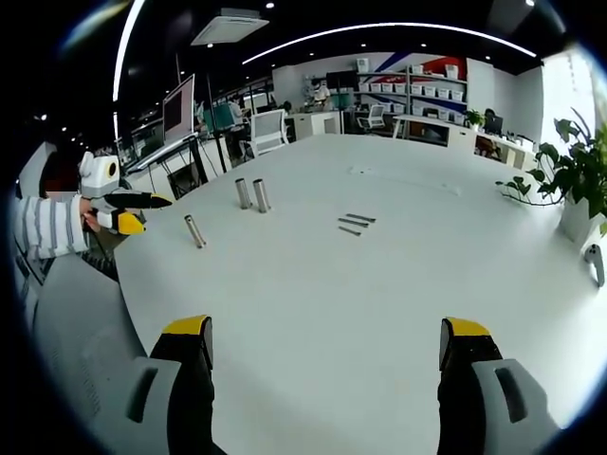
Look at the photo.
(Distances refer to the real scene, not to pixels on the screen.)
Between the spot at [332, 123] and the spot at [166, 289], how far is it?
395.4 cm
I'd like to know which is nearer the camera: the spot at [293, 398] or the spot at [348, 243].
The spot at [293, 398]
distance camera the spot at [166, 289]
23.6 cm
Could you check which is nearer to the camera, the spot at [360, 219] or the spot at [453, 108]?
The spot at [360, 219]
Tell me the distance from the viewpoint to the spot at [454, 105].
300.9 cm
distance camera the spot at [332, 123]
349.0 cm
Checking: how far is the spot at [293, 398] from the spot at [454, 105]?
514.3 cm
distance from the spot at [453, 108] to the spot at [360, 219]?
486.7 cm
